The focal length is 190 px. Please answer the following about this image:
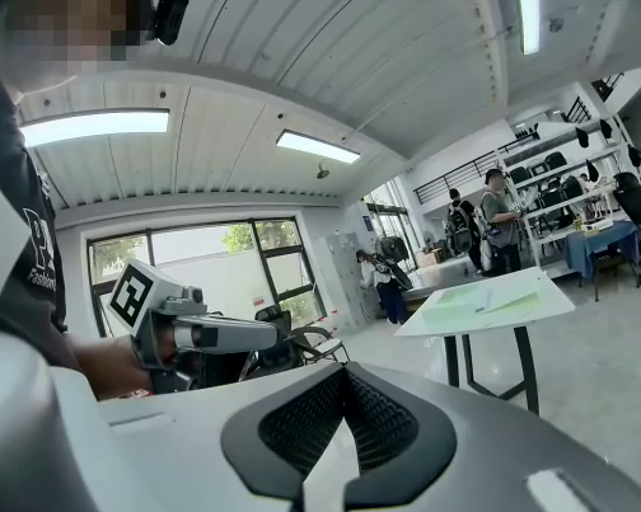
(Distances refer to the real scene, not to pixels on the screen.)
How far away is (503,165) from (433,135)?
4.760 feet

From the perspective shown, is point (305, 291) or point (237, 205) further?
point (305, 291)

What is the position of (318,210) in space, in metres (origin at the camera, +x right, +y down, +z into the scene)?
(-0.052, -1.012, 4.197)

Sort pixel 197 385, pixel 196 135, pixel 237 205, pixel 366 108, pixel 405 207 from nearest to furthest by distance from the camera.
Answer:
pixel 197 385 < pixel 196 135 < pixel 366 108 < pixel 237 205 < pixel 405 207

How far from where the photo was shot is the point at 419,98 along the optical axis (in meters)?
1.88

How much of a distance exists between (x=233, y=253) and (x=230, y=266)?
0.23 meters

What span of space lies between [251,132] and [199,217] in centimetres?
155.8

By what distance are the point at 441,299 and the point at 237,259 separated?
3115 millimetres

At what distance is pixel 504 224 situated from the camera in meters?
1.63

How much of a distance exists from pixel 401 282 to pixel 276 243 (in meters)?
2.40

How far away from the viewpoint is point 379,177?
3642 millimetres

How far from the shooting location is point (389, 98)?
6.114 feet

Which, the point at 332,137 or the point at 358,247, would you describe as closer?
the point at 332,137

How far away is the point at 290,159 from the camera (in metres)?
2.67

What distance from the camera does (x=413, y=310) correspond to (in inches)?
119.87

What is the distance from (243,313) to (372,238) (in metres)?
3.70

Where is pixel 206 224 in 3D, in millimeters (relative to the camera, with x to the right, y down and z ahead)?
(-1897, -539, 3015)

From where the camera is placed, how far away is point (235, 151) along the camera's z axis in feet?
7.08

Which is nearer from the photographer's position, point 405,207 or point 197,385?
point 197,385

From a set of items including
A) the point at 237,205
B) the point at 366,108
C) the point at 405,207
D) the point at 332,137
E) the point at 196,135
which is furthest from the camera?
the point at 405,207

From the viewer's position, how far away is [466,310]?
24.42 inches

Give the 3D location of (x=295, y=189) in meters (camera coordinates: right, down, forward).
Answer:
(-0.490, -1.270, 3.628)

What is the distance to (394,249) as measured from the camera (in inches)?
185.31
